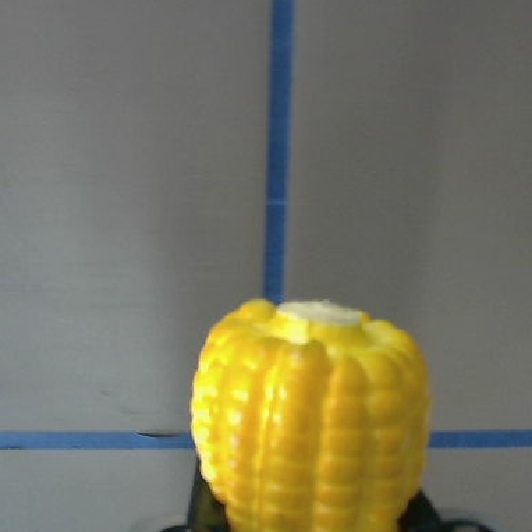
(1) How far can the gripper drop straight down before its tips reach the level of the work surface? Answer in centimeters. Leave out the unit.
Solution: 14.4
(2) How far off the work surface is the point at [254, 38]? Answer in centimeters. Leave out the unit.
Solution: 0.0
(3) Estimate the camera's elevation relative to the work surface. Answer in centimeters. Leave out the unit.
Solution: 28.3
